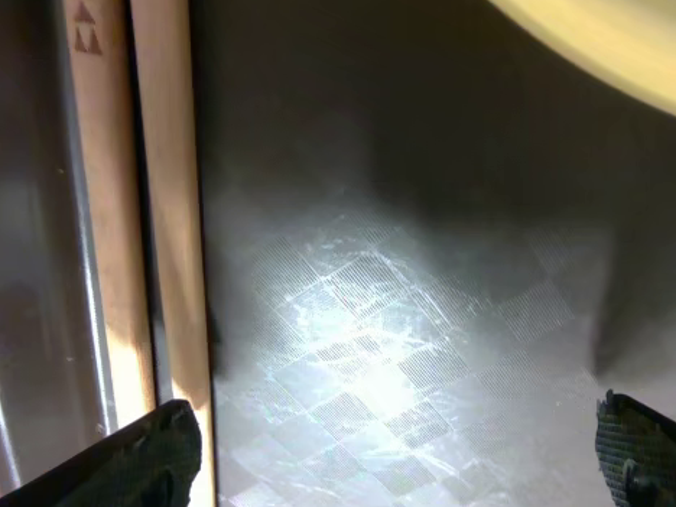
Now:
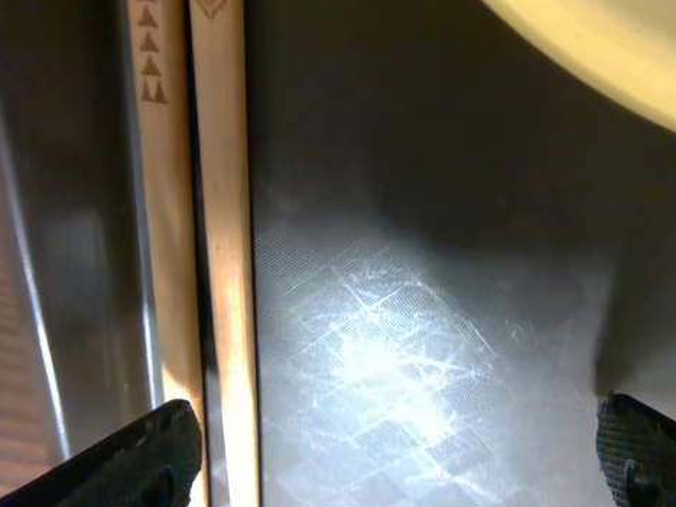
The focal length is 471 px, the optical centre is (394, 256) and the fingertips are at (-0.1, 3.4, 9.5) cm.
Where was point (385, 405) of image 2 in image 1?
[342, 378]
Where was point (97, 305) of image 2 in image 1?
[34, 272]
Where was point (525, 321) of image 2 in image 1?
[482, 293]
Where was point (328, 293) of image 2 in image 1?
[282, 263]
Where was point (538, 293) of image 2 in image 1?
[499, 265]
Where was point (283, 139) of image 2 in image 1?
[233, 100]
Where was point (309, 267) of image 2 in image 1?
[261, 236]
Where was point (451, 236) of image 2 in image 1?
[412, 205]
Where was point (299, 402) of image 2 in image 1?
[254, 376]
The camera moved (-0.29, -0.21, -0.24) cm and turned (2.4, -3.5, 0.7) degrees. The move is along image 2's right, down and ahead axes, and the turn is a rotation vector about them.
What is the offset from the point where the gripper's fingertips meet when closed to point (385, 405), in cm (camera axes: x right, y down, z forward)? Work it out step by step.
Same point in image 1: (342, 378)
Lens distortion: small
Without the rotation = (342, 378) rotated by (-2.4, 3.5, -0.7) degrees = (372, 399)
Shift in x = 372 − 385 = -13 px
Pixels from centre = 372 − 394 = -22 px
Depth = (focal length × move right − pixels from centre × move ahead) / shift = (471 × (-0.29) − (-22) × (-0.24)) / (-13) = (-136.59 − 5.28) / (-13) = -141.87 / (-13) = 10.9 cm
Right of the camera = (x − centre x) × depth / focal length = (385 − 394) × 10.9 / 471 = -0.2 cm
Down from the camera = (y − centre y) × depth / focal length = (405 − 256) × 10.9 / 471 = 3.4 cm
From the fingertips = (right, down, depth) − fingertips = (-0.2, 3.4, 10.9) − (-0.1, 3.4, 9.5) = (-0.1, 0.0, 1.4) cm
Is that point where the fingertips would close? maybe
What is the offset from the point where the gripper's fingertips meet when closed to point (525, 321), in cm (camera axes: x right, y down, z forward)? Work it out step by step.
Same point in image 1: (482, 293)
Lens distortion: small
Without the rotation = (482, 293) rotated by (-2.4, 3.5, -0.7) degrees = (513, 312)
Shift in x = 513 − 525 = -12 px
Pixels from centre = 513 − 394 = 119 px
Depth = (focal length × move right − pixels from centre × move ahead) / shift = (471 × (-0.29) − 119 × (-0.24)) / (-12) = (-136.59 − (-28.56)) / (-12) = -108.03 / (-12) = 9.0 cm
Right of the camera = (x − centre x) × depth / focal length = (525 − 394) × 9.0 / 471 = 2.5 cm
Down from the camera = (y − centre y) × depth / focal length = (321 − 256) × 9.0 / 471 = 1.2 cm
From the fingertips = (right, down, depth) − fingertips = (2.5, 1.2, 9.0) − (-0.1, 3.4, 9.5) = (2.6, -2.2, -0.5) cm
Is that point where the fingertips would close? no
